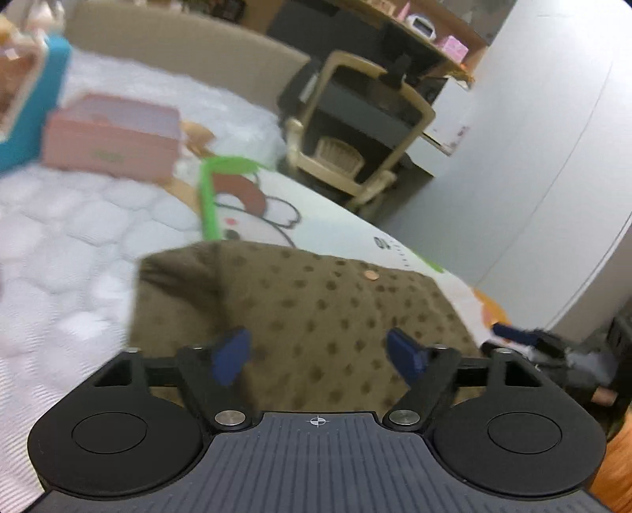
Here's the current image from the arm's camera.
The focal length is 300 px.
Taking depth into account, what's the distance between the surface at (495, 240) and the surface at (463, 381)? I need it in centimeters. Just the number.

118.9

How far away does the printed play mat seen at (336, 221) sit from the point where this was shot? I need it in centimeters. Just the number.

42.4

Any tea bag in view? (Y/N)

N.

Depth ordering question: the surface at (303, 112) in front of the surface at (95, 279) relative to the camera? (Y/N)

N.

